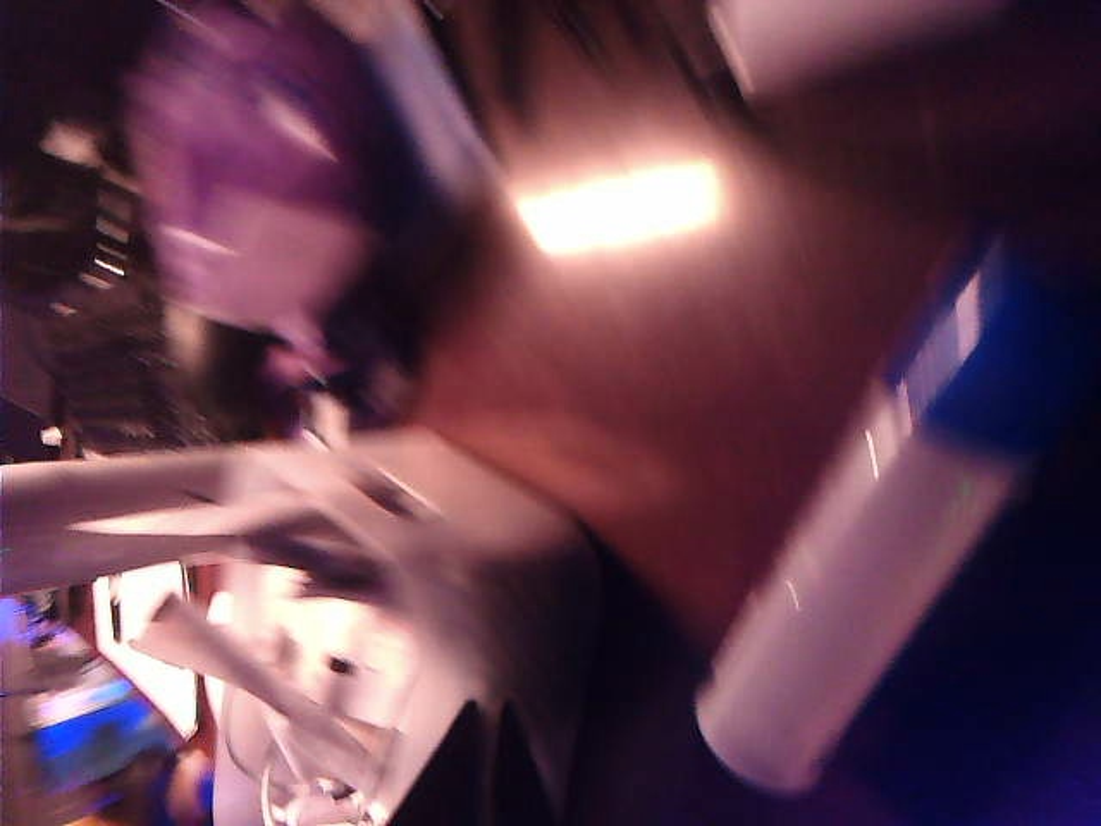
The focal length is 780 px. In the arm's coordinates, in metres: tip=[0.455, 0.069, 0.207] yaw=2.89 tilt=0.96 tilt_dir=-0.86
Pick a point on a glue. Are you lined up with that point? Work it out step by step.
Glue: at (861, 603)
Spot straight below the gripper: (951, 564)
Gap right in the image ≈ -0.018 m
Gap up in the image ≈ -0.012 m
Image right, in the arm's axes = (cos(yaw), sin(yaw)) = (cos(2.89), sin(2.89)) = (-0.969, 0.249)
Image up, in the arm's axes = (-sin(yaw), cos(yaw)) = (-0.249, -0.969)
Move = gap right * image right + gap up * image up = -0.018 * (-0.969, 0.249) + (-0.012) * (-0.249, -0.969) = (0.020, 0.007) m
New position = tip + move = (0.455, 0.069) + (0.020, 0.007) = (0.475, 0.076) m
Distance to move = sqrt(0.020^2 + 0.007^2) = 0.021 m
Lined up (within 0.02 m)? 0.021 >= 0.02, so no
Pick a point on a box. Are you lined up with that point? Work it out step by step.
Box: at (516, 587)
Spot straight below the gripper: (951, 564)
Gap right in the image ≈ -0.135 m
Gap up in the image ≈ -0.034 m
Image right, in the arm's axes = (cos(yaw), sin(yaw)) = (cos(2.89), sin(2.89)) = (-0.969, 0.249)
Image up, in the arm's axes = (-sin(yaw), cos(yaw)) = (-0.249, -0.969)
Move = gap right * image right + gap up * image up = -0.135 * (-0.969, 0.249) + (-0.034) * (-0.249, -0.969) = (0.139, -0.001) m
New position = tip + move = (0.455, 0.069) + (0.139, -0.001) = (0.594, 0.068) m
Distance to move = sqrt(0.139^2 + (-0.001)^2) = 0.139 m
Lined up (within 0.02 m)? 0.139 >= 0.02, so no
